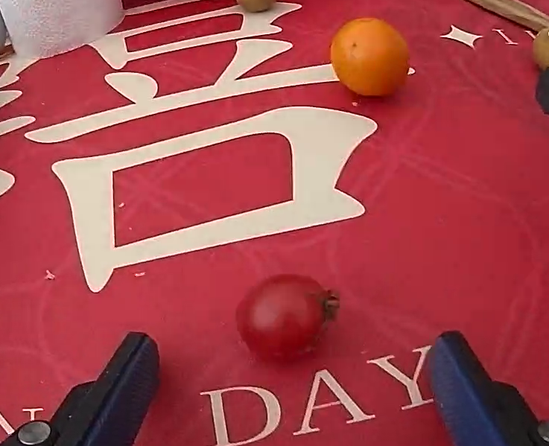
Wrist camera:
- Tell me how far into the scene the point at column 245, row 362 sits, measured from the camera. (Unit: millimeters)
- 121 mm.
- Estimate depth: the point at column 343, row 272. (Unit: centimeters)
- 13.9 cm.
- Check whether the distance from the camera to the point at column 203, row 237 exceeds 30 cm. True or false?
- False.
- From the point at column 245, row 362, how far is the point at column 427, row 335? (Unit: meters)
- 0.052 m.
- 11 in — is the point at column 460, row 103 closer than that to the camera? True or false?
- True.
